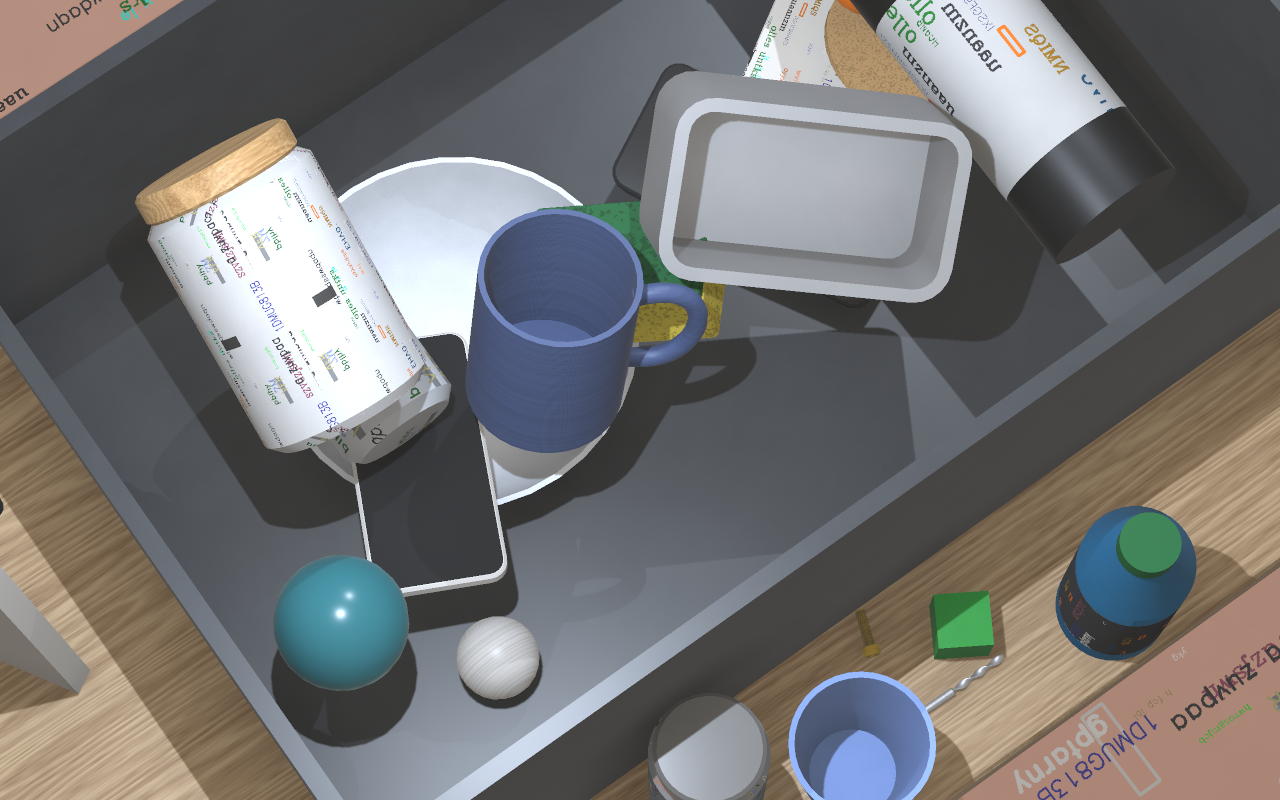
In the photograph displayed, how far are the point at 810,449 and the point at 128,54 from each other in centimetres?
42.3

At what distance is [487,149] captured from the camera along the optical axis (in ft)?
5.81

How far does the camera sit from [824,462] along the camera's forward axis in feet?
5.64

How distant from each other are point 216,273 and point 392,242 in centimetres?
24.7

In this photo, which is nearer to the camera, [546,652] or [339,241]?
[339,241]

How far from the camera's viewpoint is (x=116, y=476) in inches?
58.92

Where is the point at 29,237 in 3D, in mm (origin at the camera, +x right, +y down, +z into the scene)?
(-314, -83, 1659)

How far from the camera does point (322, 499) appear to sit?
1.72m

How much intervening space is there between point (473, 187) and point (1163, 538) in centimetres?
41.6

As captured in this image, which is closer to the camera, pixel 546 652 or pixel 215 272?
pixel 215 272

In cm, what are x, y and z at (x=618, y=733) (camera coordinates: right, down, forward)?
(-1.0, 16.1, 155.6)

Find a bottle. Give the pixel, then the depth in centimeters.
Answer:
[1125, 582], 158.1 centimeters

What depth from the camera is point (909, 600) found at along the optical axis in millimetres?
1703

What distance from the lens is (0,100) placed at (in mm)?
2777

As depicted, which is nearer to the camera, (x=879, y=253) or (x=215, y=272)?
(x=215, y=272)

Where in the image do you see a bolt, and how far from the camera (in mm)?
(867, 635), 1690 mm

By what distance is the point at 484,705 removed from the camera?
5.530ft

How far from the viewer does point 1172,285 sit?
1519mm

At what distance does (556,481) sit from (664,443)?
2.41 inches
